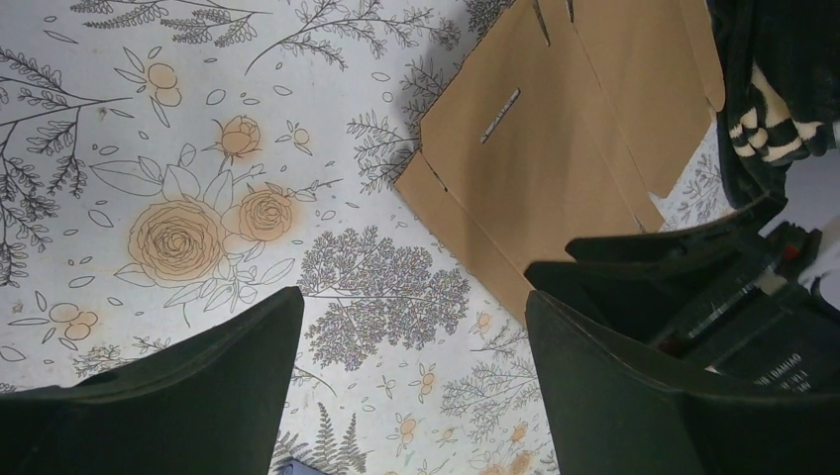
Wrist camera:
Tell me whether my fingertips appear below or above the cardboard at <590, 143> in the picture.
below
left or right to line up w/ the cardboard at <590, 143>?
right
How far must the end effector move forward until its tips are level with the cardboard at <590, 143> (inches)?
8.2
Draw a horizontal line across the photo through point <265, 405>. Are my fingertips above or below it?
above
